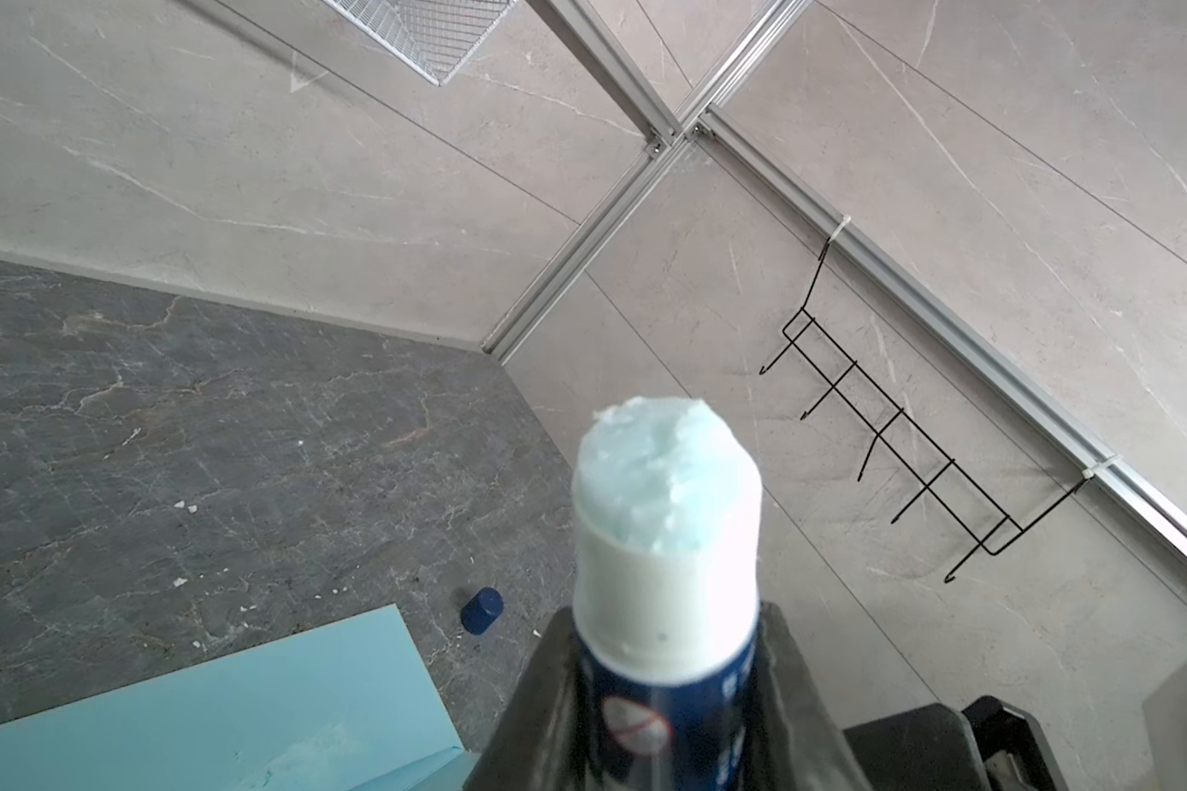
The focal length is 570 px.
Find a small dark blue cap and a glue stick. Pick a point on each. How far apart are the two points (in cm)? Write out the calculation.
Small dark blue cap: at (484, 609), depth ≈ 46.6 cm
Glue stick: at (666, 481), depth ≈ 6.7 cm
Offset in the image plane ≈ 25.2 cm
Depth offset = 46.6 - 6.7 = 39.9 cm
Total distance = √(offset in the image plane² + depth offset²) = √(25.2² + 39.9²) = 47.2 cm
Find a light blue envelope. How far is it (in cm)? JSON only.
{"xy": [290, 751], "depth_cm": 31.8}
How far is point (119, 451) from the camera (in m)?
0.368
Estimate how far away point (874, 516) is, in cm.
69.5
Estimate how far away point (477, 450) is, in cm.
66.5
